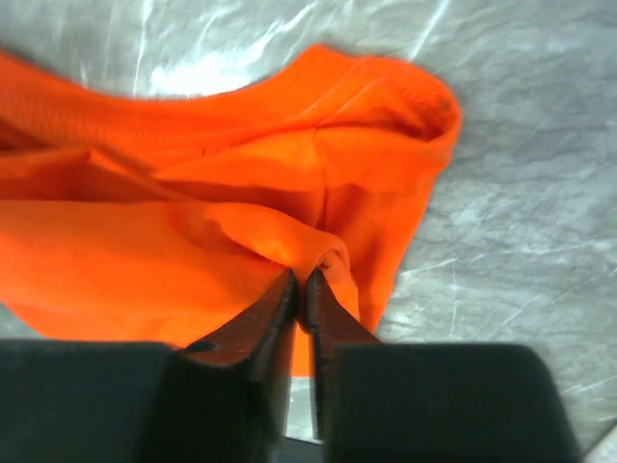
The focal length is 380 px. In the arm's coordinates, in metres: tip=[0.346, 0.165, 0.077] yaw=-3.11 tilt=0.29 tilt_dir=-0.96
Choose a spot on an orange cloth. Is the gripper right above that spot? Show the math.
Orange cloth: at (152, 216)
Going straight down, the gripper lands at: (322, 208)
Offset right in the picture ≈ -0.068 m
Offset up in the picture ≈ 0.012 m (measured in the arm's xy plane; from this camera angle, the point appears below the landing spot)
Picture right, in the arm's axes = (cos(yaw), sin(yaw)) = (cos(-3.11), sin(-3.11)) = (-1.000, -0.032)
Picture up, in the arm's axes = (-sin(yaw), cos(yaw)) = (0.032, -1.000)
Move = offset right × picture right + offset up × picture up = -0.068 × (-1.000, -0.032) + 0.012 × (0.032, -1.000) = (0.068, -0.010) m
New position = tip + move = (0.346, 0.165) + (0.068, -0.010) = (0.414, 0.155) m
Length of the move = √(0.068² + (-0.010)²) = 0.069 m
Lined up (within 0.02 m)? 0.069 ≥ 0.02, so no
